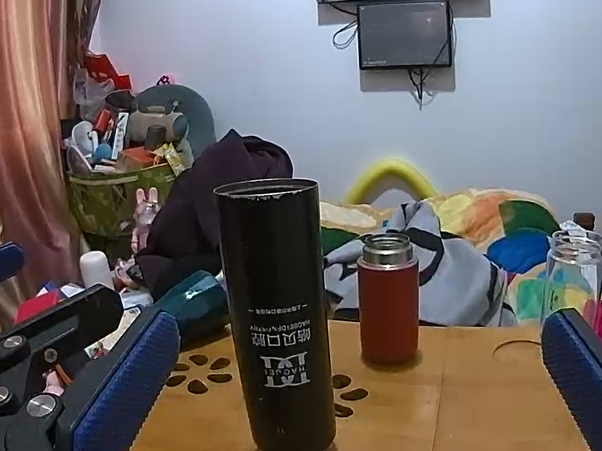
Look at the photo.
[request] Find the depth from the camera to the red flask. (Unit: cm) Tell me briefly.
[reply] Roughly 40.1 cm from the viewpoint.
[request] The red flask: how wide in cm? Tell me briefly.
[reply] Just about 5.8 cm.
